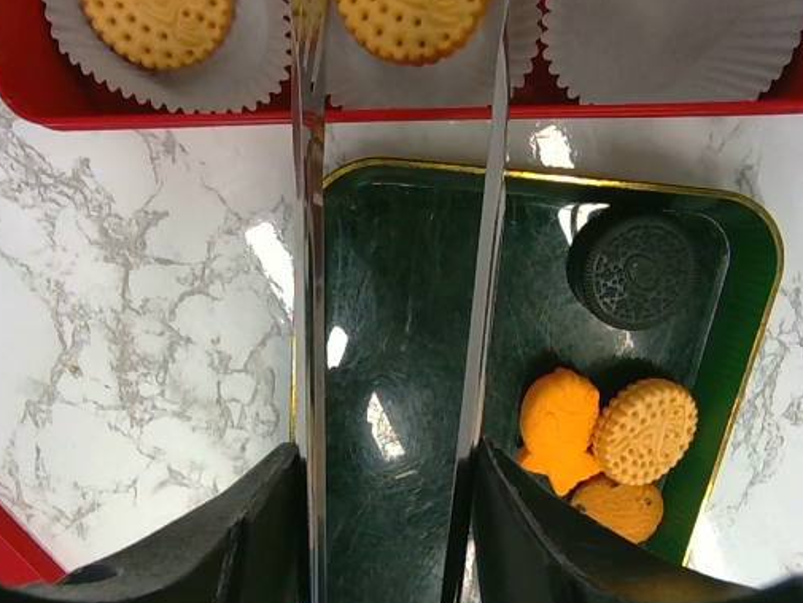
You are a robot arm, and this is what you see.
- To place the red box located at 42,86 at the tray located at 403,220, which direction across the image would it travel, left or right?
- right
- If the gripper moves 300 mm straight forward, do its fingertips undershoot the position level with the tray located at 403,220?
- no
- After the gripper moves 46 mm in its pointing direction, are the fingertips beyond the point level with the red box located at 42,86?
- no
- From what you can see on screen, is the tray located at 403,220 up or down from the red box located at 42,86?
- down
